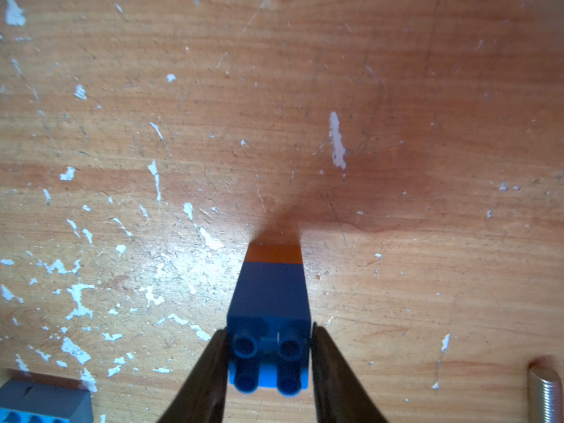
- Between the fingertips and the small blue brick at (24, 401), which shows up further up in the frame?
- the fingertips
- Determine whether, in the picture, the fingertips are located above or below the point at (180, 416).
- above
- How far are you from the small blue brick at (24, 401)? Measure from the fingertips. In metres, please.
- roughly 0.211 metres
